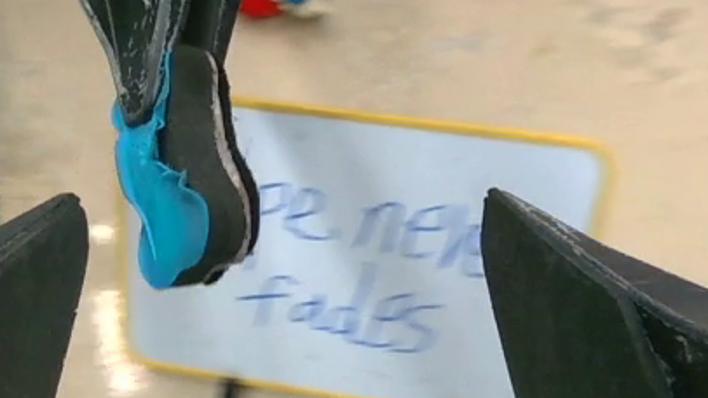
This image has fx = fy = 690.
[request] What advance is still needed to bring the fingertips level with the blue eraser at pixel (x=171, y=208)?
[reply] 2.0 cm.
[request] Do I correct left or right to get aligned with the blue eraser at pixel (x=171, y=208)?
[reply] Left.
